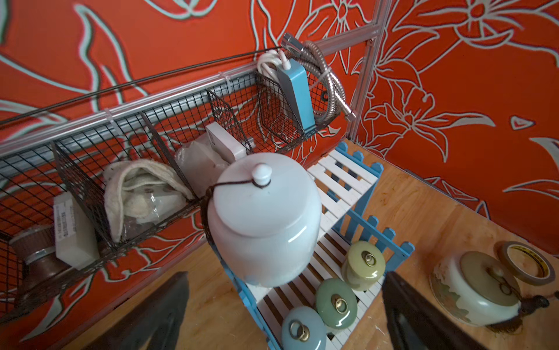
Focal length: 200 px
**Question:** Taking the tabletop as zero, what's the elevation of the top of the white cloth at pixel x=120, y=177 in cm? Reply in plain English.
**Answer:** Measured up from the tabletop, the highest point of the white cloth at pixel x=120, y=177 is at 37.5cm.

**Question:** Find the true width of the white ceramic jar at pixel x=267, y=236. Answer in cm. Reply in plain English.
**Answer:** To fit around the white ceramic jar at pixel x=267, y=236, the fingers should spread 11.2cm.

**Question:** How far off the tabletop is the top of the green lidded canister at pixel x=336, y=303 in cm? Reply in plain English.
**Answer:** The top of the green lidded canister at pixel x=336, y=303 is 11.8cm above the tabletop.

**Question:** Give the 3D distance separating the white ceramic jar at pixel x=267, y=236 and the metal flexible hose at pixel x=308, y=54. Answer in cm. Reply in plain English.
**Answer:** Straight-line distance, the white ceramic jar at pixel x=267, y=236 to the metal flexible hose at pixel x=308, y=54: 31.0cm.

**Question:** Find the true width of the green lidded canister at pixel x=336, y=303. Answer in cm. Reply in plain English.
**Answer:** A gripper closing on the green lidded canister at pixel x=336, y=303 needs an opening of about 7.7cm.

